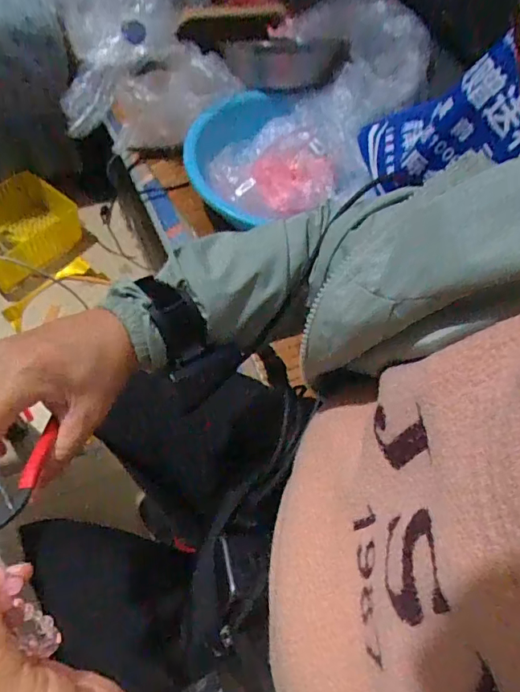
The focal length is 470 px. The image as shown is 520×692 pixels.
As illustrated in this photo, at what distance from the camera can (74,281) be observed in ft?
3.767

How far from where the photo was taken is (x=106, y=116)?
3.378 feet

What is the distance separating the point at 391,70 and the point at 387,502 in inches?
34.09

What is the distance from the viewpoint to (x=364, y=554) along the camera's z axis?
25.2cm

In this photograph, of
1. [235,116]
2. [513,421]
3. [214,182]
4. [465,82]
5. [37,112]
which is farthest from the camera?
[37,112]

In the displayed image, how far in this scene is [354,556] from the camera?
0.841ft

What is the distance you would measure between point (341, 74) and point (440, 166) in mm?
351

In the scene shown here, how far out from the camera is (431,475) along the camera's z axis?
21.3cm

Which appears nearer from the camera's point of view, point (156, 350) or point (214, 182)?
point (156, 350)

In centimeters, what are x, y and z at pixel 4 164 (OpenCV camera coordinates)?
(-59.6, -42.2, 112.4)

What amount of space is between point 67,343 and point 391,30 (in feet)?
2.740

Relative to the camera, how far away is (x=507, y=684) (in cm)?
16.7

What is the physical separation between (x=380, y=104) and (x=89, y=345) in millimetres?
799

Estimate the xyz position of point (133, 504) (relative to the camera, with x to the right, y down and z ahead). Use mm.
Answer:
(-228, 287, 842)

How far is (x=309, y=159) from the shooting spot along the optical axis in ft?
2.822

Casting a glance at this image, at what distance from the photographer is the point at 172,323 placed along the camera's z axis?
14.13 inches

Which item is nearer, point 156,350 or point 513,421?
point 513,421

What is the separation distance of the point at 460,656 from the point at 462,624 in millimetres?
14

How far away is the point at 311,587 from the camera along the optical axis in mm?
270

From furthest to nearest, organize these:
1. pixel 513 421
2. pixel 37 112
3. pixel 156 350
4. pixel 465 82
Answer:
pixel 37 112 > pixel 465 82 > pixel 156 350 > pixel 513 421

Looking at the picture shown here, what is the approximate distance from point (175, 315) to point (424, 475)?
0.703 ft

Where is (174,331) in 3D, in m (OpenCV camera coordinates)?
(-0.065, -0.011, 0.361)

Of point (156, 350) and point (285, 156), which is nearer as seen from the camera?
point (156, 350)
